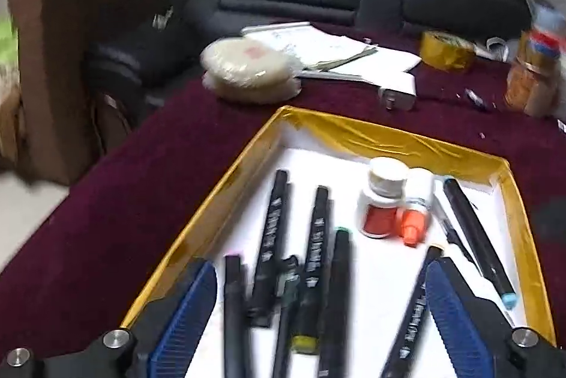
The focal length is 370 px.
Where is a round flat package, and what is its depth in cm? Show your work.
Position in the image: (249, 67)
Opposite edges: (202, 52), (295, 75)
Apparent size = sqrt((295 - 202)^2 + (75 - 52)^2) = 96 px
True size ≈ 11.4 cm
Distance = focal length * true size / apparent size = 370 * 11.4 / 96 = 43.9 cm
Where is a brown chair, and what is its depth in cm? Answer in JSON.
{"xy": [81, 13], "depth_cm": 101.4}
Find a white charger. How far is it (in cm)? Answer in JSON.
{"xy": [399, 94], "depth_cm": 46.3}
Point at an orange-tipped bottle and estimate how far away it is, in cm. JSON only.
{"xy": [414, 208], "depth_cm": 27.7}
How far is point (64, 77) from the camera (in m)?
1.044
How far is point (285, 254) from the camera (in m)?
0.250
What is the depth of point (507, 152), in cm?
41.8
